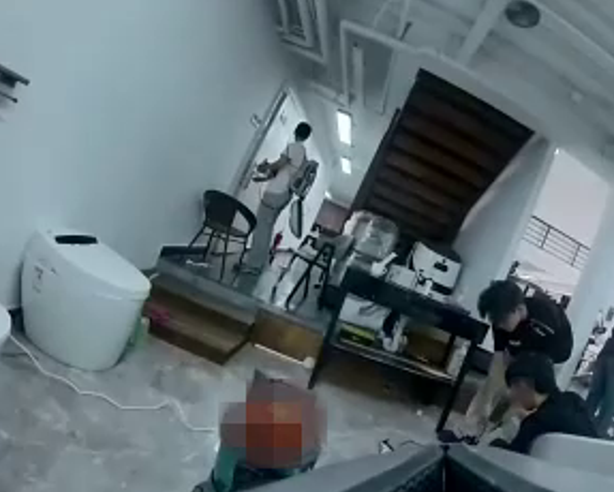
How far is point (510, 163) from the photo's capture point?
10.195ft

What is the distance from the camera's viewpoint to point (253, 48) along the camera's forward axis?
2.79 m

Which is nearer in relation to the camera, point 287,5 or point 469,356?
point 469,356

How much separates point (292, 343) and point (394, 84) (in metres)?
2.65

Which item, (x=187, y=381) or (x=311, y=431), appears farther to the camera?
(x=187, y=381)

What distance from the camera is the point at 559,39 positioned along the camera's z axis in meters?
1.59

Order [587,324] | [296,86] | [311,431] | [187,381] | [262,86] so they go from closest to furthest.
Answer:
[311,431] → [187,381] → [587,324] → [262,86] → [296,86]

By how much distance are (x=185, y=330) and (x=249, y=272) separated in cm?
154.4

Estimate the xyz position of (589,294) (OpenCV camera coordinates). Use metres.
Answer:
(2.448, 0.383, 2.094)

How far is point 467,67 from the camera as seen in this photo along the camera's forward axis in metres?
2.24

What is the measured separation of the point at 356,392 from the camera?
2.21 m

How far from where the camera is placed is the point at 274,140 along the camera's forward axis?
13.465ft

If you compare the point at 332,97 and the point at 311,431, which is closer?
the point at 311,431

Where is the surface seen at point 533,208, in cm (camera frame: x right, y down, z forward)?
(195.0, -39.6, 238.5)

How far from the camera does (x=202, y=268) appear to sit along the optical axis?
10.074 feet

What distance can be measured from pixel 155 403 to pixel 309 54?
308.5cm

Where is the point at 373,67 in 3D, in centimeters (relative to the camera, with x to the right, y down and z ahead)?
(55.5, -182.7, 312.5)

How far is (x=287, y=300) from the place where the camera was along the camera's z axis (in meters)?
2.90

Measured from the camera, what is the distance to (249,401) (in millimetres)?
984

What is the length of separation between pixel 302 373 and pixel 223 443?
1.41 meters

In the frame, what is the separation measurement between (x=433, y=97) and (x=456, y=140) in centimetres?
52.0

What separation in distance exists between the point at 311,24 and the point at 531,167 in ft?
7.89

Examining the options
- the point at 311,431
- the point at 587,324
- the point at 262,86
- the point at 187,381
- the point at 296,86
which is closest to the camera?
the point at 311,431
